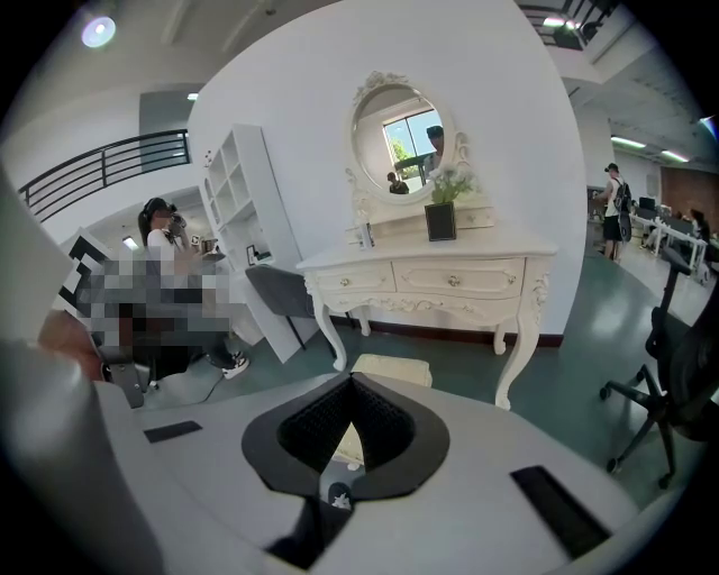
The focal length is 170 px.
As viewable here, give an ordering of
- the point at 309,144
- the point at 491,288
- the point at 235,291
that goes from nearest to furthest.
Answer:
the point at 491,288
the point at 309,144
the point at 235,291

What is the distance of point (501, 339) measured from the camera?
77.1 centimetres

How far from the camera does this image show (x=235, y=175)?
1096 mm

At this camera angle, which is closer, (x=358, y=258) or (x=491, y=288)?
(x=491, y=288)

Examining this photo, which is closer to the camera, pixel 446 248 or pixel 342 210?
pixel 446 248

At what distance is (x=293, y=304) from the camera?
3.158ft

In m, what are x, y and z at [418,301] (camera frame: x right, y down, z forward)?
(0.221, 0.050, 0.570)

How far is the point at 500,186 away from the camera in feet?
1.800

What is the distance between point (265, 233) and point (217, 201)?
2.796 feet

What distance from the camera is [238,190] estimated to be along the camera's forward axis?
1160 mm

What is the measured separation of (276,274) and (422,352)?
1.010m

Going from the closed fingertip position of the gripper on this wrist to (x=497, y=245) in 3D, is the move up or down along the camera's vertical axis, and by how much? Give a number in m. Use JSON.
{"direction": "up", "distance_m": 0.166}

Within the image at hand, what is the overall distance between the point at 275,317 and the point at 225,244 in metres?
1.233

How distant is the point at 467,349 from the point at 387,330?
597mm

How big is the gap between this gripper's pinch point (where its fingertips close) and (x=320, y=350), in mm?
1330

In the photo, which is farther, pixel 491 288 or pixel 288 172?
pixel 288 172

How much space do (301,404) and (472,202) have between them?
78.3 centimetres

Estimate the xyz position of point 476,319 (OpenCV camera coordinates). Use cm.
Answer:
(38.3, 10.2, 46.3)

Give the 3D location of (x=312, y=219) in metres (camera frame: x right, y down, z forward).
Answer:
(-0.304, -0.490, 1.164)

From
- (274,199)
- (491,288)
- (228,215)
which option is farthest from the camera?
(228,215)

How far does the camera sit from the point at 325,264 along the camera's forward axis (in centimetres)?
68.7

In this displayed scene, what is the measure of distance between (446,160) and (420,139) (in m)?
0.167

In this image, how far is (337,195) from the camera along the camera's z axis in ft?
3.182

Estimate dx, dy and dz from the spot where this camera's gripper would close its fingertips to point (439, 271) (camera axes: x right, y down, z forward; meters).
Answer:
(0.262, -0.101, 0.372)

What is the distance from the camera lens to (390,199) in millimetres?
809

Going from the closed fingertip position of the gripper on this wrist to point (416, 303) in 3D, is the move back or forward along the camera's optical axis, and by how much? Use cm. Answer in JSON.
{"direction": "forward", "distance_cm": 47.2}

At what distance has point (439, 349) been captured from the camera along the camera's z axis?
1.010 m
